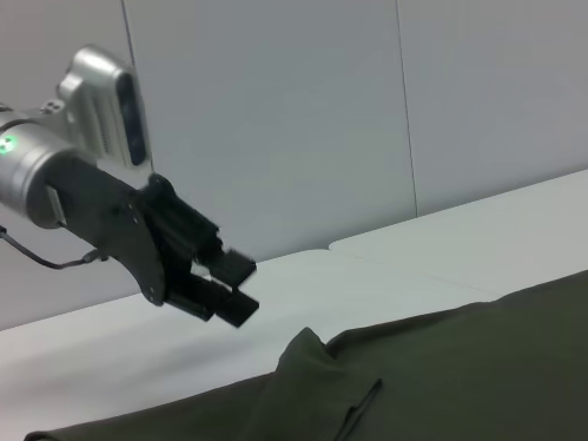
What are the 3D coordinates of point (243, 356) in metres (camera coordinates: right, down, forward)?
(-0.044, 0.117, 0.614)

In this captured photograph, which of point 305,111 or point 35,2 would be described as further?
point 305,111

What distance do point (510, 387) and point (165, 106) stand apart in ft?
1.741

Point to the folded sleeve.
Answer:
(306,399)

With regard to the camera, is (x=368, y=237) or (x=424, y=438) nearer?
(x=424, y=438)

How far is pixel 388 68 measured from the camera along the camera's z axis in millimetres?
1000

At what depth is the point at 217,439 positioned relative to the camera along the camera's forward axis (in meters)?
0.460

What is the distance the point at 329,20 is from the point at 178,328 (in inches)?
18.34

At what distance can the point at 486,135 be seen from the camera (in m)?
1.105

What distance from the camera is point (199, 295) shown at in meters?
0.535

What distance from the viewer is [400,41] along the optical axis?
100.2cm

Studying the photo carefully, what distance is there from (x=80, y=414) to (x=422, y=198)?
25.66 inches

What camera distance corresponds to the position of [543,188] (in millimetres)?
1123

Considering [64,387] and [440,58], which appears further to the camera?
[440,58]

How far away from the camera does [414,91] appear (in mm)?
1027

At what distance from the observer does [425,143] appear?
3.447 feet

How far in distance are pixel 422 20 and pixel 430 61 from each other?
0.195 ft

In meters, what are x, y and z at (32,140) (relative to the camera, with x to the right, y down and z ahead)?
(-0.188, -0.057, 0.510)
